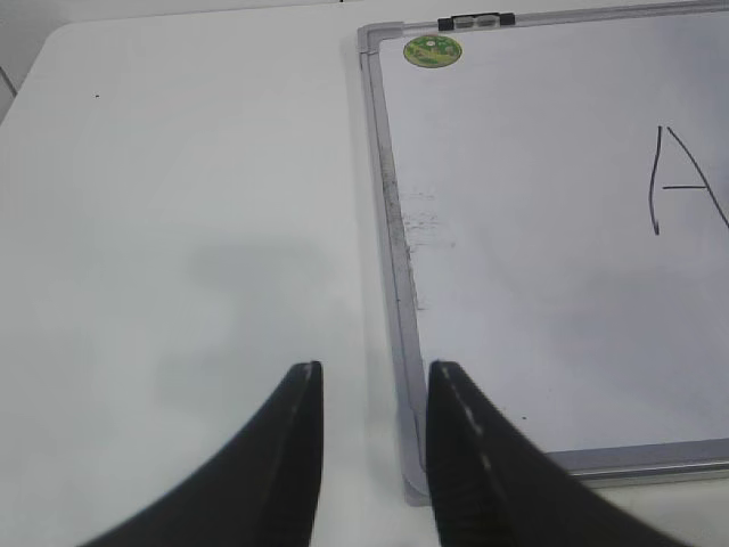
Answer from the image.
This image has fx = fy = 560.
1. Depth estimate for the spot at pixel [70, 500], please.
The spot at pixel [70, 500] lies at roughly 29.5 centimetres from the camera.
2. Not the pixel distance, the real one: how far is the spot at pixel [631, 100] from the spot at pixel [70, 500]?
The straight-line distance between the spot at pixel [631, 100] and the spot at pixel [70, 500] is 49.5 centimetres.
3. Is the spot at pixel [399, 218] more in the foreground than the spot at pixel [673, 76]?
yes
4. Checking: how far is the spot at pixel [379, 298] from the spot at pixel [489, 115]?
Taking depth into account, the spot at pixel [379, 298] and the spot at pixel [489, 115] are 20.6 centimetres apart.
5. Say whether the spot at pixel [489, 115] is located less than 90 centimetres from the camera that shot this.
yes
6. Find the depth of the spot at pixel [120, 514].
The estimated depth of the spot at pixel [120, 514] from the camera is 28.9 centimetres.
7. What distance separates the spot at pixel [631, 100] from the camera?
The scene depth at the spot at pixel [631, 100] is 47.9 centimetres.
